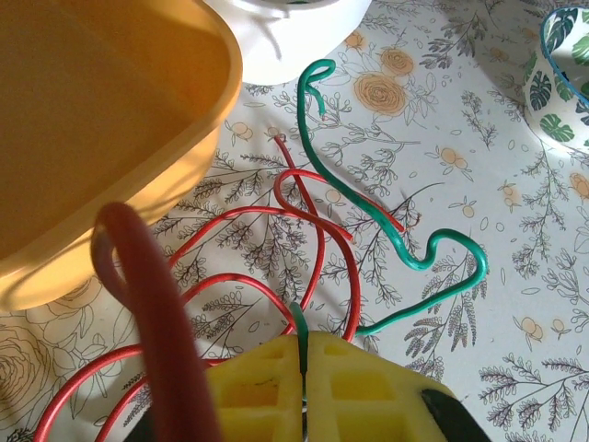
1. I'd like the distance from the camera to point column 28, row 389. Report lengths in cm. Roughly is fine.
Approximately 14 centimeters.
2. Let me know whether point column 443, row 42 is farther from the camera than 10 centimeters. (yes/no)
Yes.
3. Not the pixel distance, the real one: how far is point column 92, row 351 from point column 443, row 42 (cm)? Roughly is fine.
Approximately 33 centimeters.
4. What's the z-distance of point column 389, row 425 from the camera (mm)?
Approximately 60 millimeters.
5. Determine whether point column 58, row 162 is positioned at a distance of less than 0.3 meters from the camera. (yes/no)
Yes.
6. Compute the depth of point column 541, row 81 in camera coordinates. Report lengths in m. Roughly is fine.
Approximately 0.23 meters.
